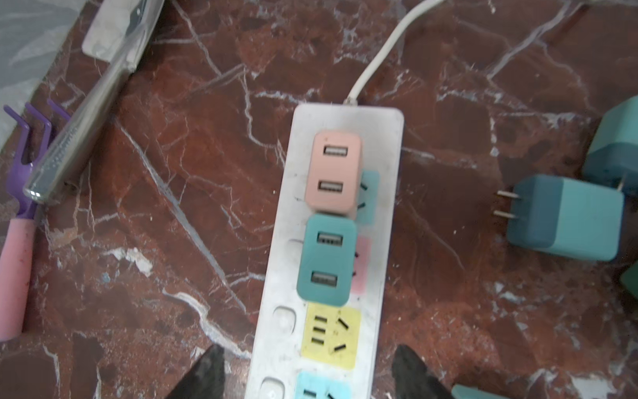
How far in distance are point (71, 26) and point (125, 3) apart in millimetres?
96

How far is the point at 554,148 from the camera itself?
0.641 ft

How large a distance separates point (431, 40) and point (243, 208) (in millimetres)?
202

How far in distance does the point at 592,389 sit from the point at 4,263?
0.462 meters

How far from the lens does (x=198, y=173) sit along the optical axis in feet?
0.767

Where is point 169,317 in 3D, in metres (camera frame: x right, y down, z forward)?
(-0.126, 0.092, 0.214)

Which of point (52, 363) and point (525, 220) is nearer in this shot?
point (525, 220)

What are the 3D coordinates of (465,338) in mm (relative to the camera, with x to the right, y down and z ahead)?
(98, 88, 182)

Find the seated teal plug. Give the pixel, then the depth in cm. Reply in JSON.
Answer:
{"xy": [328, 257], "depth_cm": 12.9}

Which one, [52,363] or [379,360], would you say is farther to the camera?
[52,363]

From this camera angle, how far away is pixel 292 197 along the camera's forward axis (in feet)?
0.609

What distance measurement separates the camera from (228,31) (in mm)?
256

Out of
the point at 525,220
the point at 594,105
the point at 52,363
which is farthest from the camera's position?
the point at 52,363

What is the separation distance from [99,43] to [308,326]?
12.44 inches

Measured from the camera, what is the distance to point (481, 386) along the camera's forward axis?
17.6 centimetres

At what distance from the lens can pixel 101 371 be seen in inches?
8.45

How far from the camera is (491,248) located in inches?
7.46

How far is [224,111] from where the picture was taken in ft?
0.791
